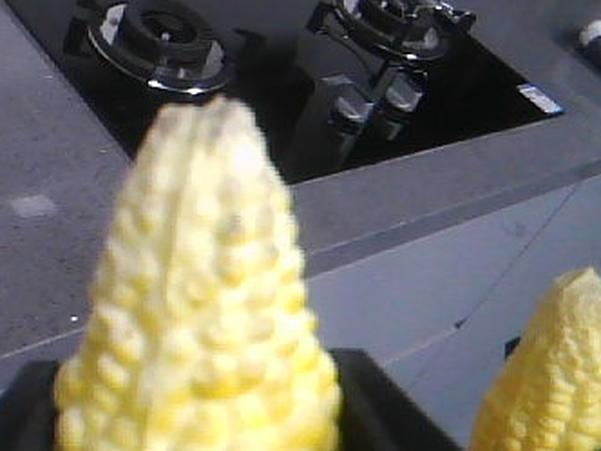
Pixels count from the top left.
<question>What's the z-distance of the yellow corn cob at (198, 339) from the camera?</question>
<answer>0.093 metres.</answer>
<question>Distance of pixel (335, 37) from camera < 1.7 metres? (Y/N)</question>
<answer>Y.</answer>
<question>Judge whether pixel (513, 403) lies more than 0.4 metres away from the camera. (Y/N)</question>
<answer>N.</answer>
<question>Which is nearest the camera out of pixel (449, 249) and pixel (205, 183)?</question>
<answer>Pixel (205, 183).</answer>
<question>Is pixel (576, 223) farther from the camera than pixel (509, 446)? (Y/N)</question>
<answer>Y.</answer>
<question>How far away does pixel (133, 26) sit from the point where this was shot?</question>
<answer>0.926 metres.</answer>
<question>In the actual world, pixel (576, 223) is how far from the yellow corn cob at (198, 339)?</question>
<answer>1.236 metres.</answer>
